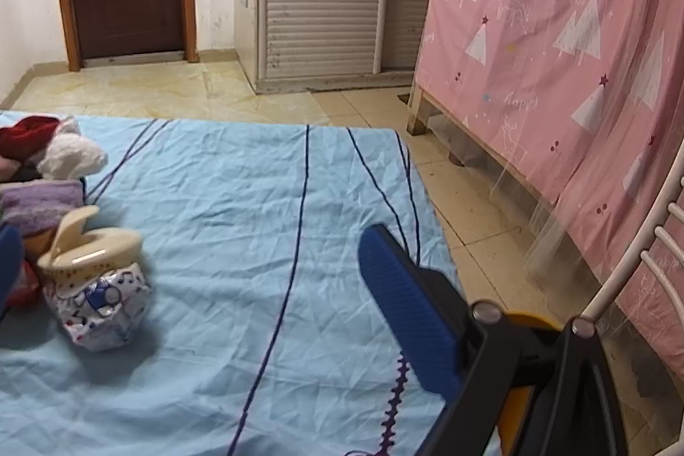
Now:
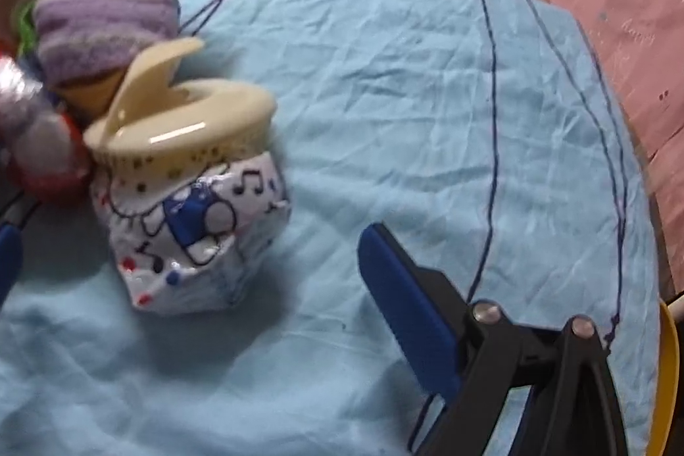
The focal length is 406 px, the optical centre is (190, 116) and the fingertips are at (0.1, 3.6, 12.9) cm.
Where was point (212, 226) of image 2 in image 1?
[109, 299]
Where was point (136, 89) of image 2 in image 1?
[64, 237]
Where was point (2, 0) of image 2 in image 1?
out of view
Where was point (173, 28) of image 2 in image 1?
[80, 200]
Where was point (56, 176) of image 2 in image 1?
[19, 290]
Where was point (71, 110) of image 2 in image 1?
[27, 248]
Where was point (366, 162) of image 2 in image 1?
[204, 267]
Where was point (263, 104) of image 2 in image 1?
[134, 240]
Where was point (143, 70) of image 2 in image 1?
[66, 226]
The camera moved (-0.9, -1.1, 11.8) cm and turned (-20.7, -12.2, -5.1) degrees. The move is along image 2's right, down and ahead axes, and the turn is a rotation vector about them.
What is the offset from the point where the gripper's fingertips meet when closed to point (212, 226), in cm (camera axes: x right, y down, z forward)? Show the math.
In image 1: (109, 299)
Lens distortion: too large to triangulate
Estimated depth ~ 9.4 cm
Right of the camera = (x - centre x) * depth / focal length = (212 - 190) * 9.4 / 406 = 0.5 cm
Down from the camera = (y - centre y) * depth / focal length = (226 - 116) * 9.4 / 406 = 2.5 cm
From the fingertips = (right, down, depth) - fingertips = (0.5, 2.5, 9.4) - (0.1, 3.6, 12.9) = (0.4, -1.1, -3.5) cm
Between the fingers? no
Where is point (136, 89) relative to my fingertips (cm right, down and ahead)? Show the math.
In image 1: (64, 237)
Lens distortion: too large to triangulate
Estimated depth ~ 11.0 cm
Right of the camera = (x - centre x) * depth / focal length = (136 - 190) * 11.0 / 406 = -1.5 cm
Down from the camera = (y - centre y) * depth / focal length = (89 - 116) * 11.0 / 406 = -0.7 cm
From the fingertips = (right, down, depth) - fingertips = (-1.5, -0.7, 11.0) - (0.1, 3.6, 12.9) = (-1.6, -4.3, -1.9) cm
Between the fingers? no
